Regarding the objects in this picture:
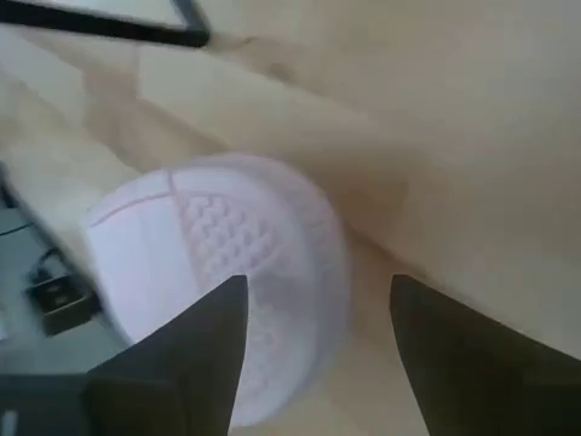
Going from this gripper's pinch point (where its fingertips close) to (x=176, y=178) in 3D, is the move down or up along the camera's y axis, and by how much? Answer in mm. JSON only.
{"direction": "up", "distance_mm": 32}

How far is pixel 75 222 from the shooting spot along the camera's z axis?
375 mm

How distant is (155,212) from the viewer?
13.2 centimetres

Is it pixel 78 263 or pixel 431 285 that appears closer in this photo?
pixel 431 285

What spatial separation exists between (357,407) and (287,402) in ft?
0.29

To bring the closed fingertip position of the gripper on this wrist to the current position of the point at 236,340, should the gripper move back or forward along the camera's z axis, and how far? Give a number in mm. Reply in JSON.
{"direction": "back", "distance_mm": 21}

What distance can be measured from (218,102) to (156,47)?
6.3 cm

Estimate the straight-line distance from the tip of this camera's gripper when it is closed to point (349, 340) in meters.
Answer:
0.09

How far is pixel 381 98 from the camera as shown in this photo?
5.79 inches

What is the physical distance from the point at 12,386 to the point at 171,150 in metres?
0.22

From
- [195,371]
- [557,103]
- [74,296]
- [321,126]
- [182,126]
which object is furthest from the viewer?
[74,296]

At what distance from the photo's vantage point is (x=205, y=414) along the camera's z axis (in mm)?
66

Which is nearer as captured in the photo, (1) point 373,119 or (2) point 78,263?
(1) point 373,119

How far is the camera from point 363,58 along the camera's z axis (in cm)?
14.8

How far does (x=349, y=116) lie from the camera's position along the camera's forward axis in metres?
0.16

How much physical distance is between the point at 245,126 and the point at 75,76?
197 mm

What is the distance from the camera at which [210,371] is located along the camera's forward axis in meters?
0.07

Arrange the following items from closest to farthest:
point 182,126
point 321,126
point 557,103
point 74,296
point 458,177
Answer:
point 557,103 → point 458,177 → point 321,126 → point 182,126 → point 74,296

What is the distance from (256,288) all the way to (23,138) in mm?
428

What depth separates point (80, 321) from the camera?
0.36 m

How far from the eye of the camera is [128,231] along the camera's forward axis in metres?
0.14

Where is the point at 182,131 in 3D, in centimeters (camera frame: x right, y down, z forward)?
(-6.4, -5.1, 23.1)

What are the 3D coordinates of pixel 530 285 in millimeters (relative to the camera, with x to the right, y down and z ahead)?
(79, 22, 128)

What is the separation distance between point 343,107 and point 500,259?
0.08m

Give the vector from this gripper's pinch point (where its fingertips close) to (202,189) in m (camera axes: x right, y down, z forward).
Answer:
(-0.036, -0.028, 0.009)

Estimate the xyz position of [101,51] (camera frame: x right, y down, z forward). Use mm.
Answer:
(-133, -117, 273)
